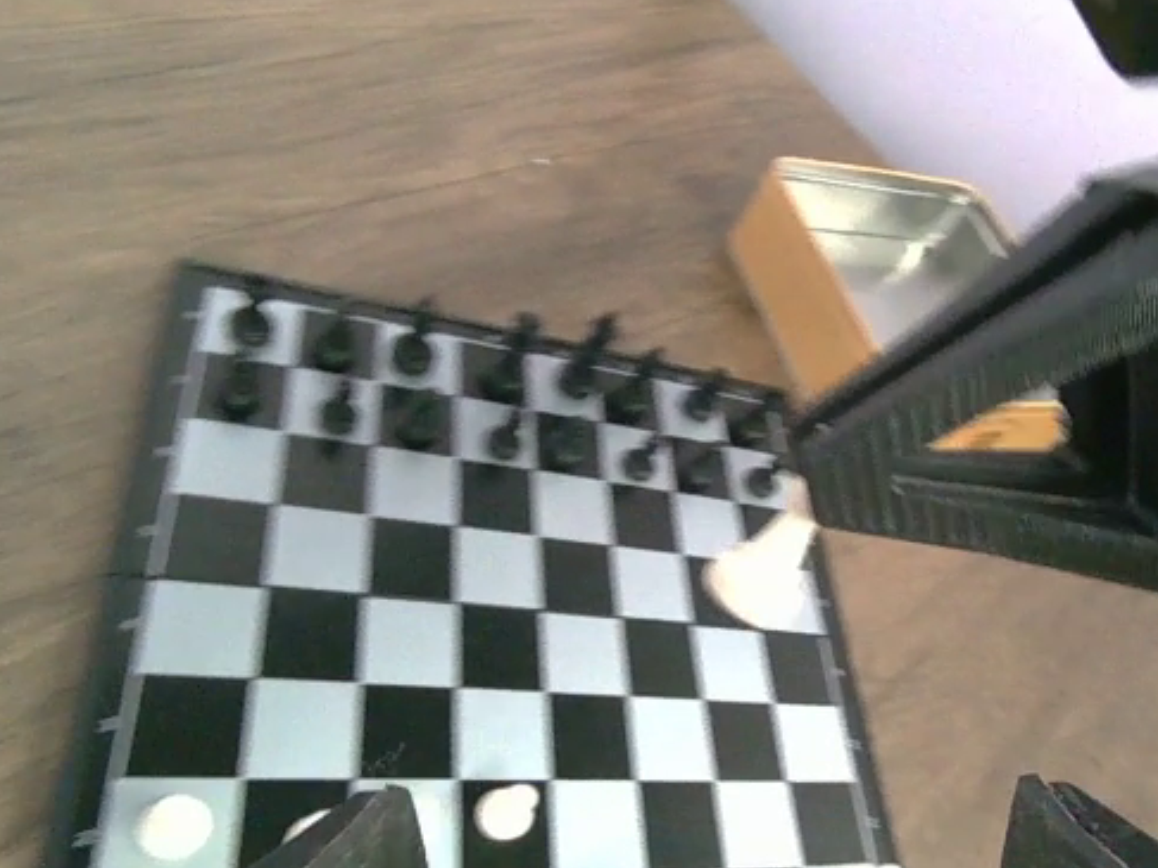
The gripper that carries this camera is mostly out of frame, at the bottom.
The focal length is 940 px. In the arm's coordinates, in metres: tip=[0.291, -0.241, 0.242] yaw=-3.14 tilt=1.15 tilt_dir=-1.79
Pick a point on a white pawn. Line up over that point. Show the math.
White pawn: pixel (507, 809)
Spot straight below the gripper: below the image
Error right in the image: about 0.028 m
Error up in the image: about 0.075 m
Image right, in the arm's axes = (cos(yaw), sin(yaw)) = (cos(-3.14), sin(-3.14)) = (-1.000, -0.002)
Image up, in the arm's axes = (-sin(yaw), cos(yaw)) = (0.002, -1.000)
Move = error right * image right + error up * image up = 0.028 * (-1.000, -0.002) + 0.075 * (0.002, -1.000) = (-0.028, -0.075) m
Target = tip + move = (0.291, -0.241) + (-0.028, -0.075) = (0.263, -0.316) m
Distance to move = sqrt((-0.028)^2 + (-0.075)^2) = 0.080 m
Already lined up (within 0.02 m)? 0.080 >= 0.02, so no
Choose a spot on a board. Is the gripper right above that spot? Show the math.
Board: pixel (350, 612)
Spot straight below the gripper: below the image
Error right in the image: about -0.034 m
Error up in the image: about 0.134 m
Image right, in the arm's axes = (cos(yaw), sin(yaw)) = (cos(-3.14), sin(-3.14)) = (-1.000, -0.002)
Image up, in the arm's axes = (-sin(yaw), cos(yaw)) = (0.002, -1.000)
Move = error right * image right + error up * image up = -0.034 * (-1.000, -0.002) + 0.134 * (0.002, -1.000) = (0.034, -0.134) m
Target = tip + move = (0.291, -0.241) + (0.034, -0.134) = (0.325, -0.375) m
Distance to move = sqrt(0.034^2 + (-0.134)^2) = 0.138 m
Lined up (within 0.02 m)? 0.138 >= 0.02, so no
